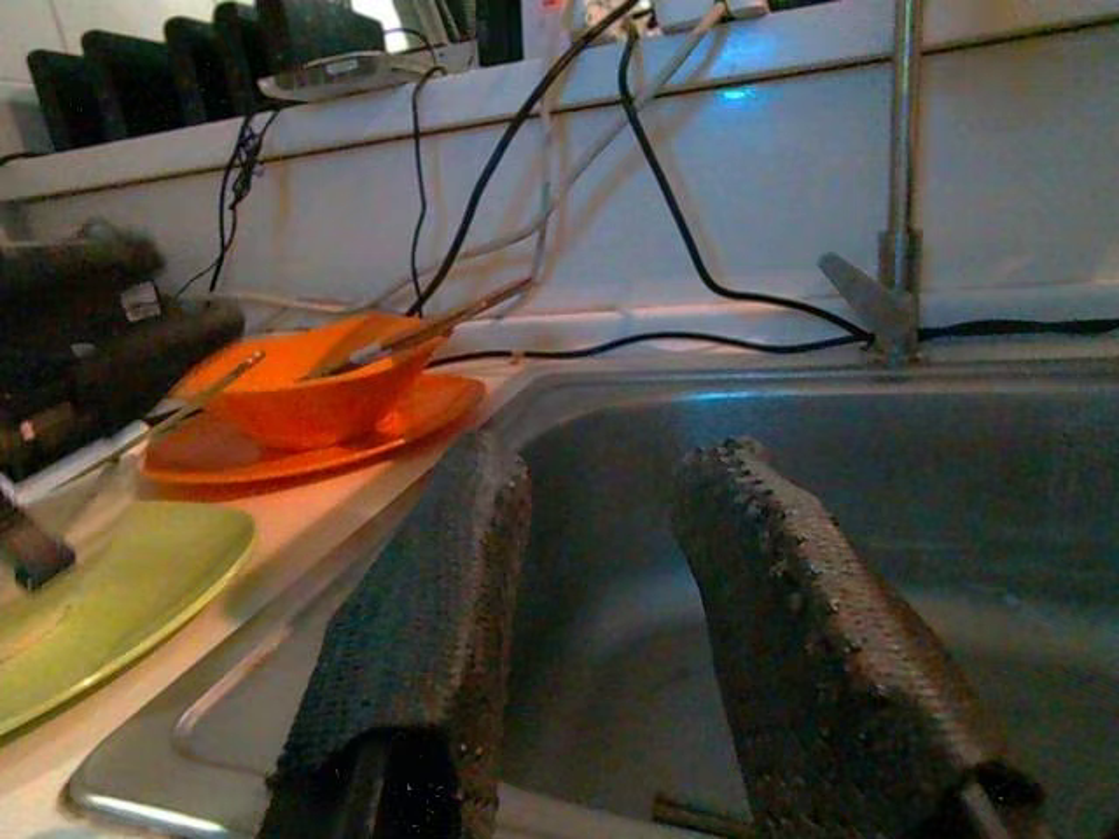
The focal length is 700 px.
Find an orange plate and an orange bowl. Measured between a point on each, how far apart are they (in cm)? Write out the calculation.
Orange plate: at (207, 453), depth ≈ 46.9 cm
Orange bowl: at (285, 411), depth ≈ 42.1 cm
Gap in the image plane ≈ 7.7 cm
Depth gap = 46.9 − 42.1 = 4.8 cm
Total distance = √(gap in the image plane² + depth gap²) = √(7.7² + 4.8²) = 9.1 cm
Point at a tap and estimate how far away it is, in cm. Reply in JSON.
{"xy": [883, 301], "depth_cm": 44.6}
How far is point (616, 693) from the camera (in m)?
0.451
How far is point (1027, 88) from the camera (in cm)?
44.1
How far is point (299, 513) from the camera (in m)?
0.379
